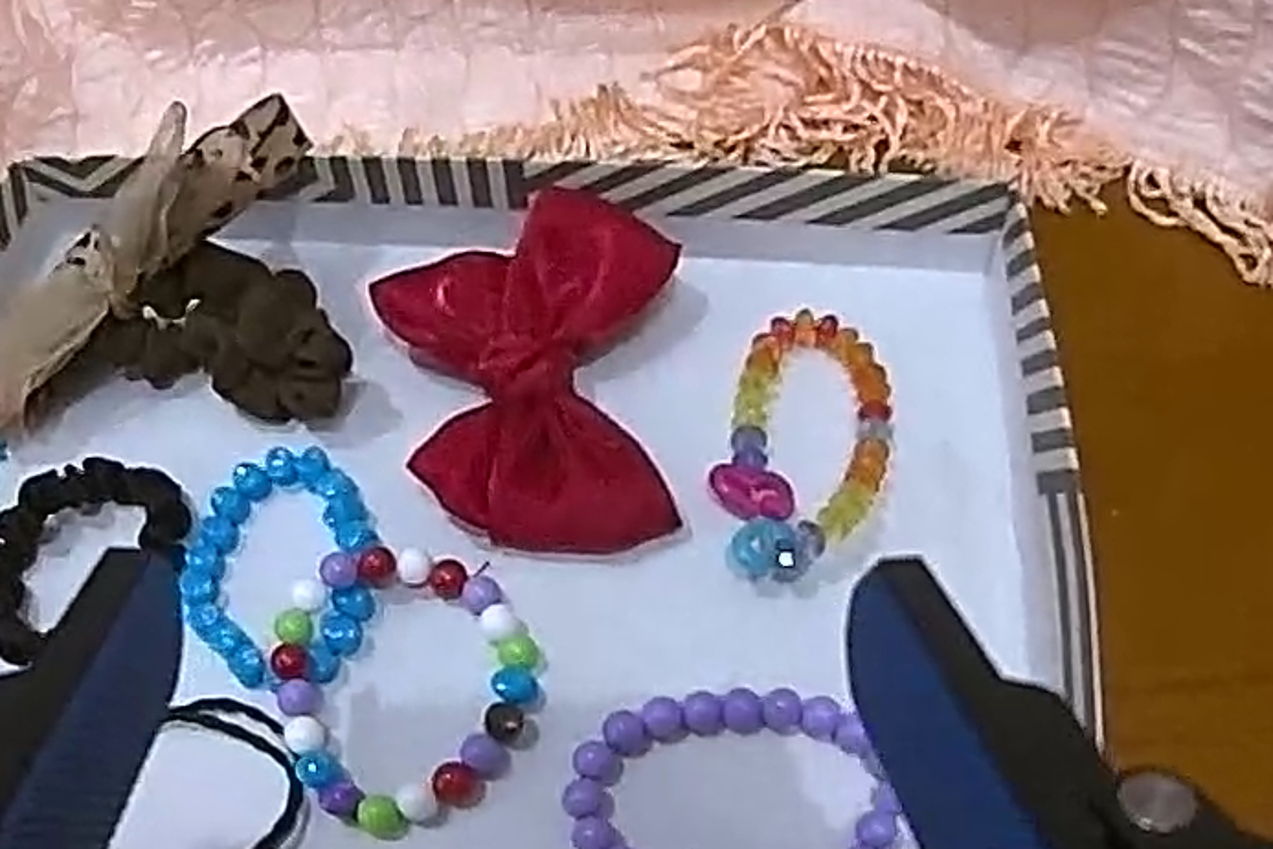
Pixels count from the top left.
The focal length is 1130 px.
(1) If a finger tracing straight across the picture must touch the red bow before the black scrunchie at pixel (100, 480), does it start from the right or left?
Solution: Right
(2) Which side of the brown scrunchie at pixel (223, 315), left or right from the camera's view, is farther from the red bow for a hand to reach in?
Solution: Left
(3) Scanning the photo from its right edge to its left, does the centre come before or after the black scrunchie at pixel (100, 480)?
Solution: Before
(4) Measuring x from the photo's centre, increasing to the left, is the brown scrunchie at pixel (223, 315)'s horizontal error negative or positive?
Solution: Positive
